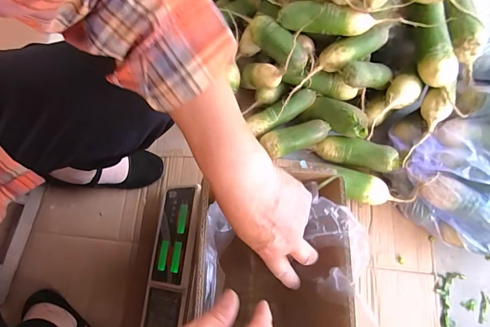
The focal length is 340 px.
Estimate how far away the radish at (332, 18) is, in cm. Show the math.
Opposite edges: (278, 13), (374, 25)
True size ~ 18.6 cm
Size in pixels = sqrt((374 - 278)**2 + (25 - 13)**2) = 97 px
Depth = focal length * true size / size in pixels = 340 * 18.6 / 97 = 65.2 cm
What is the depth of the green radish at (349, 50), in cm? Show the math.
Opposite edges: (318, 64), (389, 30)
True size ~ 15.5 cm
Size in pixels = sqrt((389 - 318)**2 + (64 - 30)**2) = 79 px
Depth = focal length * true size / size in pixels = 340 * 15.5 / 79 = 66.7 cm
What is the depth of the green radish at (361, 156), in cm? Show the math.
Opposite edges: (314, 146), (400, 164)
True size ~ 18.0 cm
Size in pixels = sqrt((400 - 314)**2 + (164 - 146)**2) = 88 px
Depth = focal length * true size / size in pixels = 340 * 18.0 / 88 = 69.5 cm
